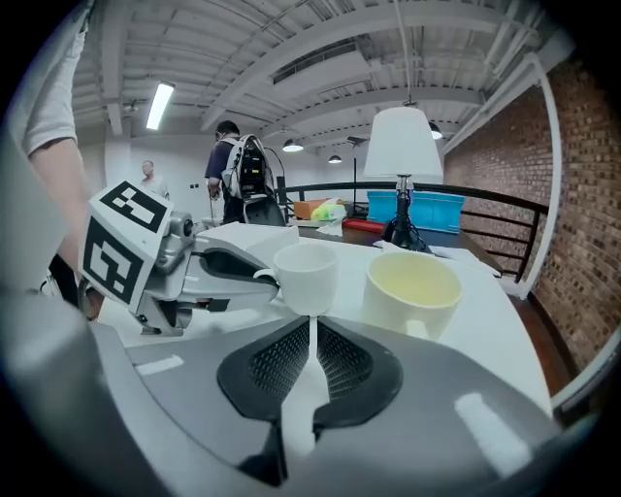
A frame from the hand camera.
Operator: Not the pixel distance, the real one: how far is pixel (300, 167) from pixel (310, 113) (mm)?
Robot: 2305 millimeters
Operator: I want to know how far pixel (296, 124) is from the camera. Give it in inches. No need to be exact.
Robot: 126 inches
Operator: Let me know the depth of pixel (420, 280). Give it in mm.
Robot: 135 millimeters
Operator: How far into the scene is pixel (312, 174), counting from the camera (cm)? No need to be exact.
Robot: 534 centimeters
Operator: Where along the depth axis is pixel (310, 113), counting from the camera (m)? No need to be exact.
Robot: 2.85 meters
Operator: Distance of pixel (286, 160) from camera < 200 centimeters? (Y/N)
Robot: N
